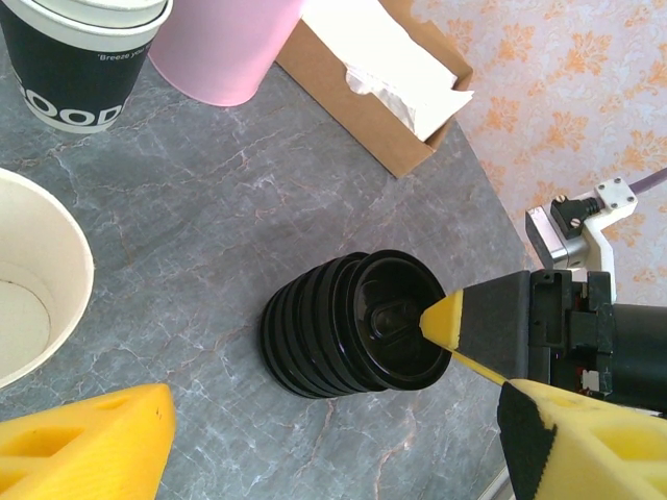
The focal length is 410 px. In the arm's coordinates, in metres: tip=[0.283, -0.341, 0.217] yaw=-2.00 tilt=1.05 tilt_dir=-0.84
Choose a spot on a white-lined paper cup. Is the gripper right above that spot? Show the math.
White-lined paper cup: pixel (26, 281)
Going straight down, the gripper lands at: (143, 435)
Error right in the image ~ -0.080 m
Error up in the image ~ 0.076 m
Image right, in the arm's axes = (cos(yaw), sin(yaw)) = (cos(-2.00), sin(-2.00)) = (-0.416, -0.909)
Image up, in the arm's axes = (-sin(yaw), cos(yaw)) = (0.909, -0.416)
Move = error right * image right + error up * image up = -0.080 * (-0.416, -0.909) + 0.076 * (0.909, -0.416) = (0.102, 0.041) m
New position = tip + move = (0.283, -0.341) + (0.102, 0.041) = (0.385, -0.300) m
Length of the move = sqrt(0.102**2 + 0.041**2) = 0.110 m
Lined up (within 0.02 m)? 0.110 >= 0.02, so no
